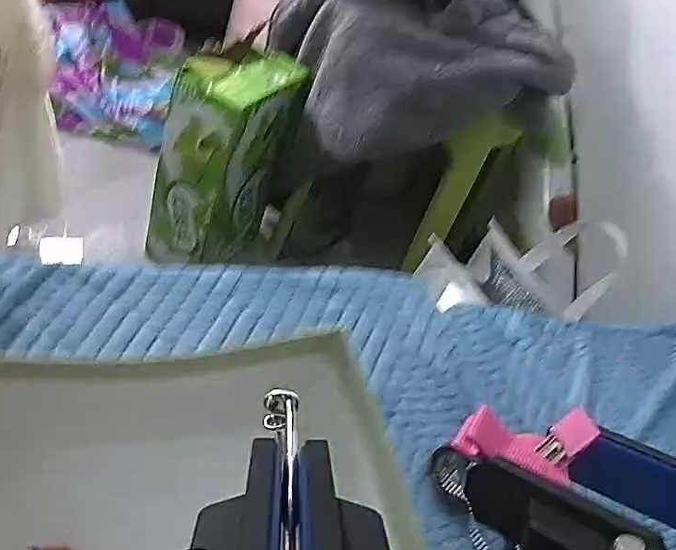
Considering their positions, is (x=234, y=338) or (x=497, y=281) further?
(x=497, y=281)

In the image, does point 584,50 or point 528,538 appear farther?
point 584,50

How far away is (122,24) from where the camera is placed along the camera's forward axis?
1225mm

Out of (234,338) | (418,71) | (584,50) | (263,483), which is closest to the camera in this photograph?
(263,483)

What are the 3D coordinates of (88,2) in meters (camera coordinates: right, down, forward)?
(-0.619, -0.712, 1.247)

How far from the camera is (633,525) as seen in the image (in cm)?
10.2

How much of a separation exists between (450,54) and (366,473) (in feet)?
1.793

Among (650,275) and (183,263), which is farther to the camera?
(183,263)

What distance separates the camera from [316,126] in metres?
0.770

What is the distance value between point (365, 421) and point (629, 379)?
1.198 feet

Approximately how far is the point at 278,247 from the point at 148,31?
71.7cm

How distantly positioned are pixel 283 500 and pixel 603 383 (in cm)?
45.3

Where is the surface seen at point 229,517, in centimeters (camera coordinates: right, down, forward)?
(-1.8, 4.0, 8.8)

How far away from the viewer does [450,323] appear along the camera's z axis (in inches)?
17.65

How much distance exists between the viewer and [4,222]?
625mm

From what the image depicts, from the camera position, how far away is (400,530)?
8.79 inches

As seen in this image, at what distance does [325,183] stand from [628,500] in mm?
799

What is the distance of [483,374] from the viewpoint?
1.383 ft

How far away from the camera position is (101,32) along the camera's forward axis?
3.865ft

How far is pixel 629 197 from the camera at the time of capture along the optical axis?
783 millimetres

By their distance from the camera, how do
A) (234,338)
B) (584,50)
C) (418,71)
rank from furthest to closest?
(584,50)
(418,71)
(234,338)

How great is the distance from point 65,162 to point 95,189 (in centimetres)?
10.1

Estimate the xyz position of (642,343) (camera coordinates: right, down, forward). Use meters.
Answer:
(0.322, 0.067, 0.539)
